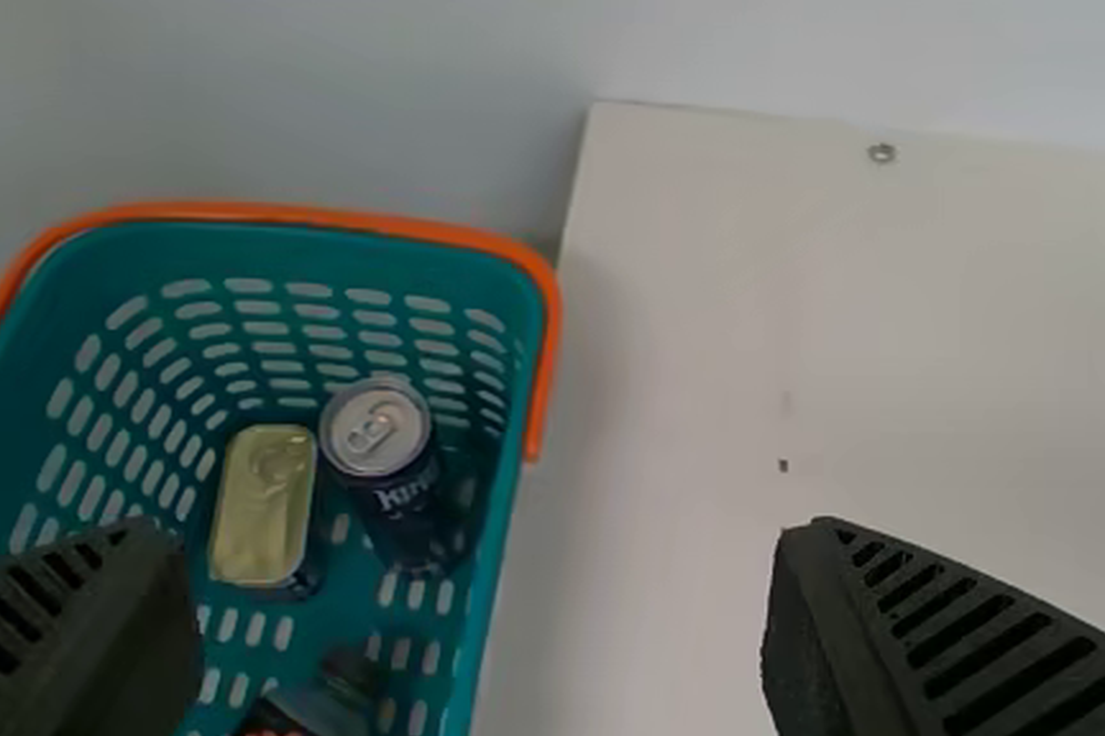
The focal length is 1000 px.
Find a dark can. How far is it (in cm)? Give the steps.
Position in the image: (379, 445)
Opposite edges: (349, 491), (441, 461)
Size in pixels = √((441 - 349)² + (491 - 461)²) = 97 px
Actual size ≈ 4.8 cm
Distance from the camera = focal length · actual size / size in pixels = 1000 · 4.8 / 97 = 49.5 cm
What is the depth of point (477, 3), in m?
0.543
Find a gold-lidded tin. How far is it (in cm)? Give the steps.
Position in the image: (264, 499)
Opposite edges: (216, 512), (310, 512)
Size in pixels = 310 - 216 = 94 px
Actual size ≈ 5.6 cm
Distance from the camera = focal length · actual size / size in pixels = 1000 · 5.6 / 94 = 59.6 cm
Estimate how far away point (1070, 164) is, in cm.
55.1
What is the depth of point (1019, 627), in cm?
9.4
